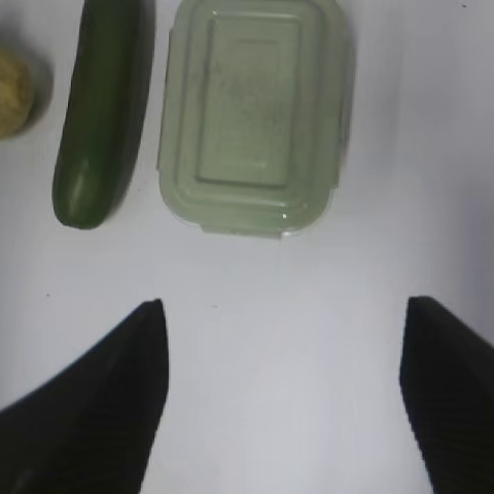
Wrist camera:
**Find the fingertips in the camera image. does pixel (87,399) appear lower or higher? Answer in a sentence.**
Pixel (87,399) is lower in the camera image.

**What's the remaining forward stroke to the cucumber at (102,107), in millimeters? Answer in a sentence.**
Depth-wise, along the approach, the cucumber at (102,107) lies in front of the fingers by 219 millimeters.

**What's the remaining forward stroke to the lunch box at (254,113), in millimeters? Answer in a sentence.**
Depth-wise, along the approach, the lunch box at (254,113) lies in front of the fingers by 183 millimeters.

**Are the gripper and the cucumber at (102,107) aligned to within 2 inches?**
nope

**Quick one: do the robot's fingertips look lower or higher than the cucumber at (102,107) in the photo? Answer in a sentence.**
The robot's fingertips are lower in the photo.

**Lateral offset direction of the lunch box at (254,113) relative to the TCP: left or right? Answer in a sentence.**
The side of the gripper that the lunch box at (254,113) is on is the left.

